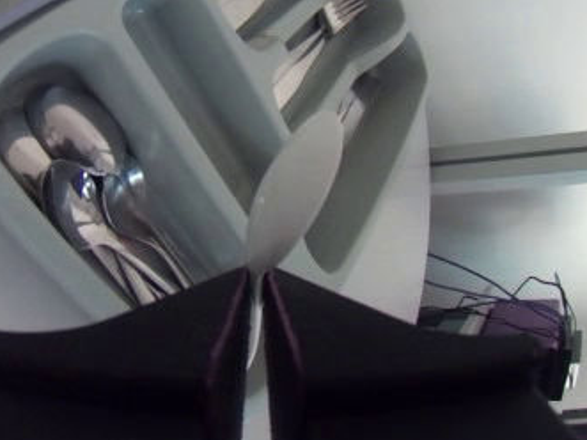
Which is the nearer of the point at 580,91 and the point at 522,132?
the point at 580,91

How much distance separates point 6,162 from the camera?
0.407ft

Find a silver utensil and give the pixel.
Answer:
(293, 190)

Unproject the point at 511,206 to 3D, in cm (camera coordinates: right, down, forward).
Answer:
(54.4, -1.8, 90.3)

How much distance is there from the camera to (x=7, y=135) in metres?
0.124

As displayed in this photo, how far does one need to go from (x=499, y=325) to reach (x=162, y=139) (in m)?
0.904

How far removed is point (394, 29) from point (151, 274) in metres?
0.288

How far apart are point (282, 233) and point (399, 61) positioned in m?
0.324

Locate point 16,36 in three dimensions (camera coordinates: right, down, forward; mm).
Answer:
(-89, -57, 98)

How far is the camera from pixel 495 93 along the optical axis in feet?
2.193

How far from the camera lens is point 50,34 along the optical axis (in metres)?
0.107

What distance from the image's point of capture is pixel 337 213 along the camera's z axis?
0.274 meters

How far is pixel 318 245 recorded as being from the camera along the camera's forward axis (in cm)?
25.2

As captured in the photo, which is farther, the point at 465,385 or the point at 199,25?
the point at 199,25

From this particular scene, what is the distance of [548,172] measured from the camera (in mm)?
454

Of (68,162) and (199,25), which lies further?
(199,25)

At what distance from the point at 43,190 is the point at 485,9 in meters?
0.671

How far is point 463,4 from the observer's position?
55.2 cm
